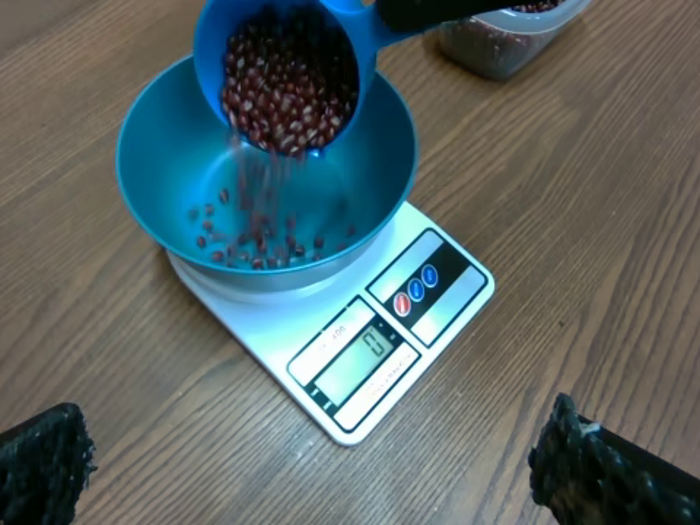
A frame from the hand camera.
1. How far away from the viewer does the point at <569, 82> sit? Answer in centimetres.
Somewhere near 44.2 cm.
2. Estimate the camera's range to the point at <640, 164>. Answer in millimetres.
Maybe 401 mm.
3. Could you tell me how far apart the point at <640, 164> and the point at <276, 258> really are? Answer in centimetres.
That's roughly 31.1 cm.
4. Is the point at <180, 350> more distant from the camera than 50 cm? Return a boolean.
false
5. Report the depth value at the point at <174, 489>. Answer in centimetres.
It's roughly 26.8 cm from the lens.
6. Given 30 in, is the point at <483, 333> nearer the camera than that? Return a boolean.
true
